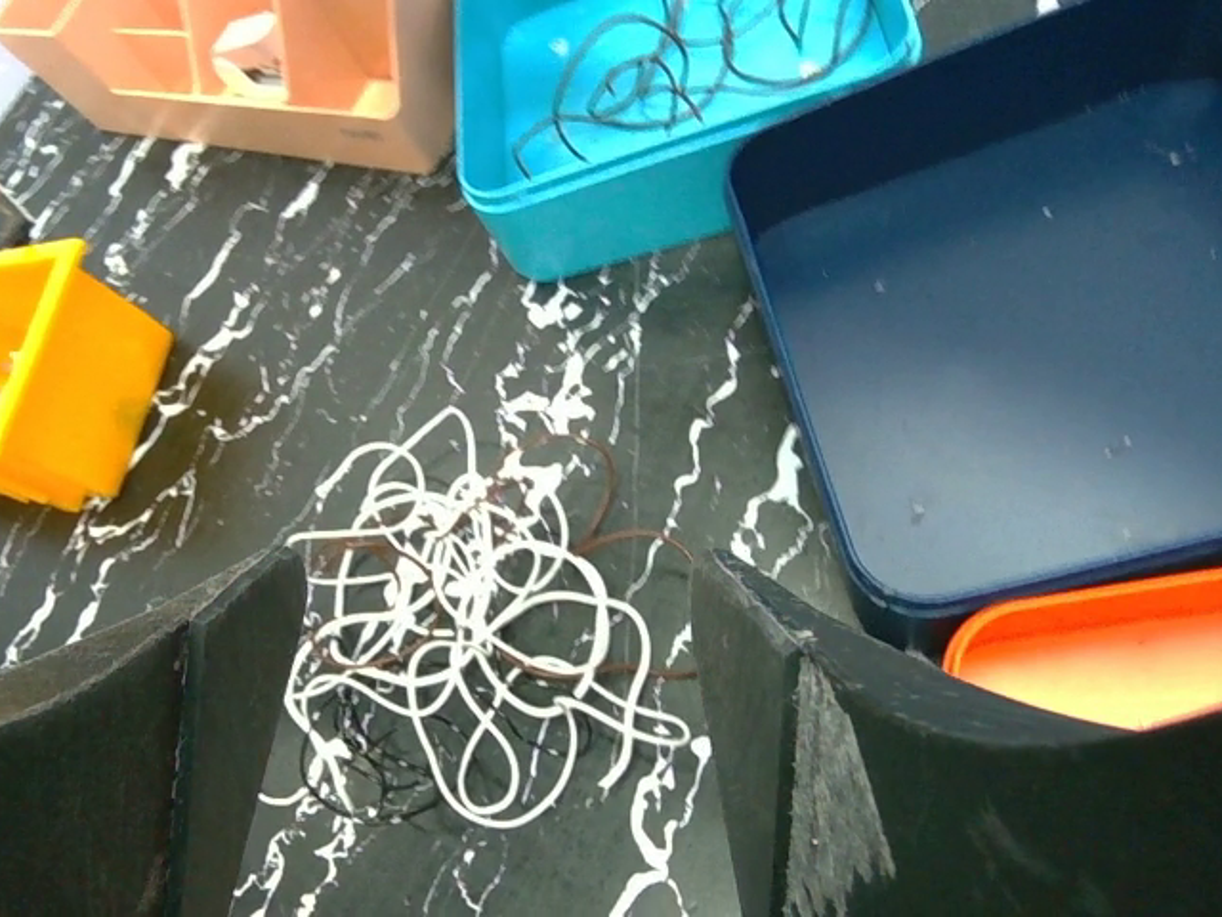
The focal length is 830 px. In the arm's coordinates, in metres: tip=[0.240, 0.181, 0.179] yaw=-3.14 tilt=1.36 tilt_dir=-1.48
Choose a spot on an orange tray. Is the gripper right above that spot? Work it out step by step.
Orange tray: at (1131, 654)
Going straight down, the gripper lands at: (698, 716)
Error right in the image ≈ 0.130 m
Error up in the image ≈ 0.006 m
Image right, in the arm's axes = (cos(yaw), sin(yaw)) = (cos(-3.14), sin(-3.14)) = (-1.000, -0.002)
Image up, in the arm's axes = (-sin(yaw), cos(yaw)) = (0.002, -1.000)
Move = error right × image right + error up × image up = 0.130 × (-1.000, -0.002) + 0.006 × (0.002, -1.000) = (-0.130, -0.006) m
Goal = tip + move = (0.240, 0.181) + (-0.130, -0.006) = (0.110, 0.175) m
Length of the move = √((-0.130)² + (-0.006)²) = 0.130 m
Lined up (within 0.02 m)? 0.130 ≥ 0.02, so no
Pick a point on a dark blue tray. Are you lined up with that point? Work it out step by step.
Dark blue tray: at (1041, 224)
Going straight down, the gripper lands at: (698, 716)
Error right in the image ≈ 0.146 m
Error up in the image ≈ 0.163 m
Image right, in the arm's axes = (cos(yaw), sin(yaw)) = (cos(-3.14), sin(-3.14)) = (-1.000, -0.002)
Image up, in the arm's axes = (-sin(yaw), cos(yaw)) = (0.002, -1.000)
Move = error right × image right + error up × image up = 0.146 × (-1.000, -0.002) + 0.163 × (0.002, -1.000) = (-0.146, -0.163) m
Goal = tip + move = (0.240, 0.181) + (-0.146, -0.163) = (0.094, 0.018) m
Length of the move = √((-0.146)² + (-0.163)²) = 0.219 m
Lined up (within 0.02 m)? 0.219 ≥ 0.02, so no
